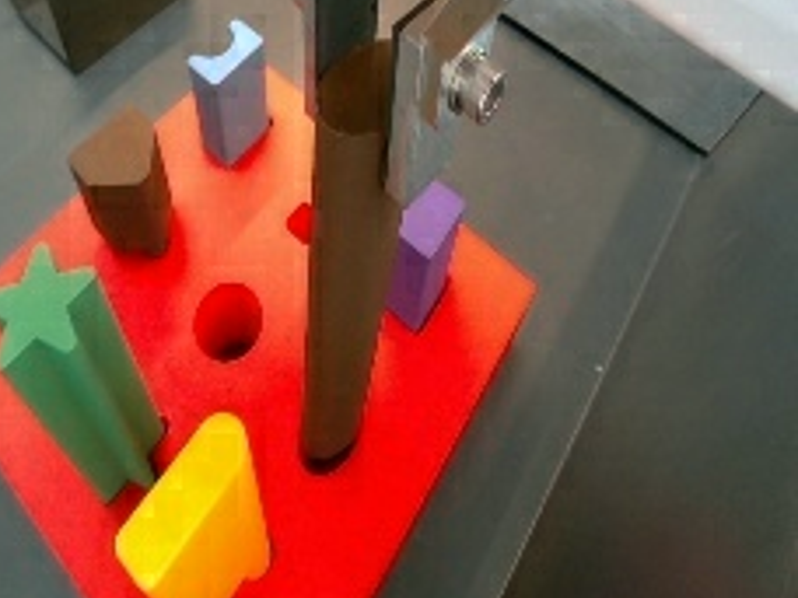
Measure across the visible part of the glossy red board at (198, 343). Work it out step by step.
Real size: about 22.8 cm
Opposite edges: (65, 210), (401, 546)
Apparent size = sqrt((401 - 65)^2 + (546 - 210)^2) = 475 px
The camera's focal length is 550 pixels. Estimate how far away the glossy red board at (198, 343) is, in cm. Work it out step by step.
Depth = focal length * real size / apparent size = 550 * 22.8 / 475 = 26.4 cm
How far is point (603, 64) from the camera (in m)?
0.45
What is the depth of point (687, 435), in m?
0.23
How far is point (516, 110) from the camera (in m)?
0.43
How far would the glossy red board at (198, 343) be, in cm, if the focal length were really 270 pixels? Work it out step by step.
Depth = focal length * real size / apparent size = 270 * 22.8 / 475 = 13.0 cm
